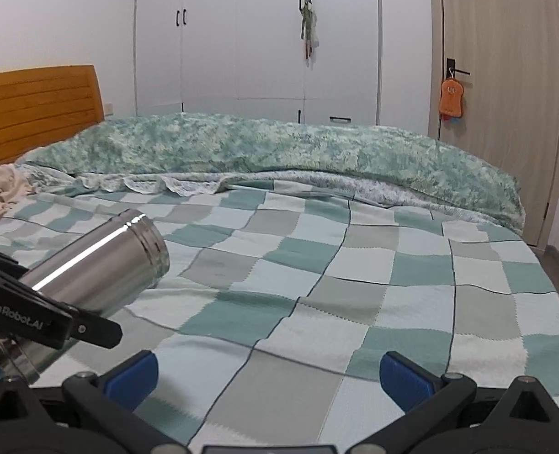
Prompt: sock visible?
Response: no

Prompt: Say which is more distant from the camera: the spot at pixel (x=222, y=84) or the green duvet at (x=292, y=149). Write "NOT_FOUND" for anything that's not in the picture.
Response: the spot at pixel (x=222, y=84)

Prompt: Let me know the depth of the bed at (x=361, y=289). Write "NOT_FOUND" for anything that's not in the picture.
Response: 45.4 cm

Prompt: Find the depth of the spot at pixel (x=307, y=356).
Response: 33.5 cm

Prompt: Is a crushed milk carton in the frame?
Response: no

